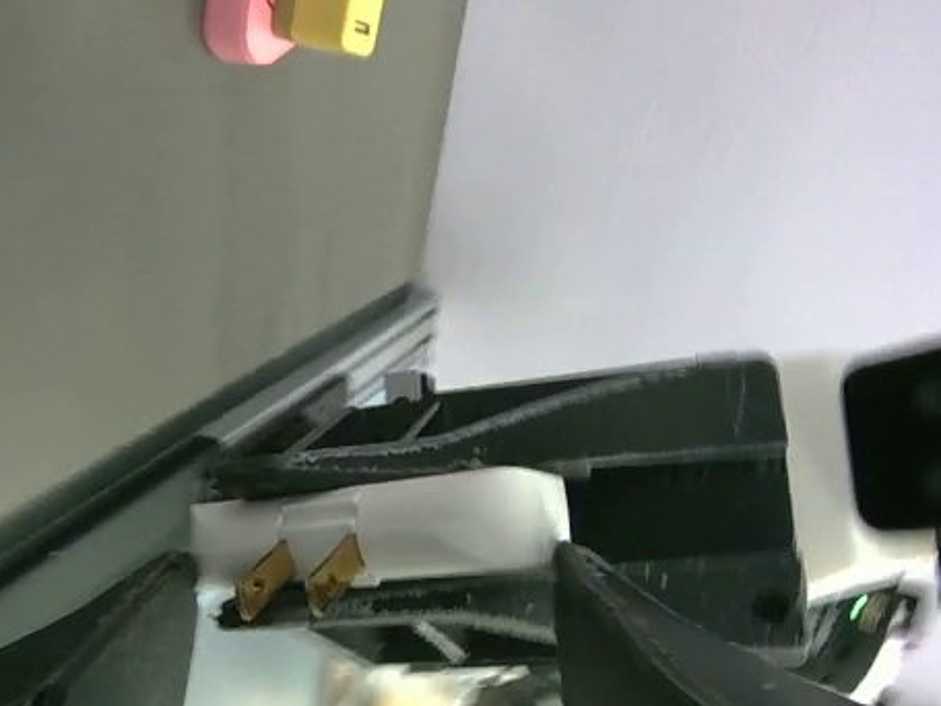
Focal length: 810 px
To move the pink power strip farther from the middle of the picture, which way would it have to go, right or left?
left
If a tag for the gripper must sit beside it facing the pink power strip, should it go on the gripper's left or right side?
left
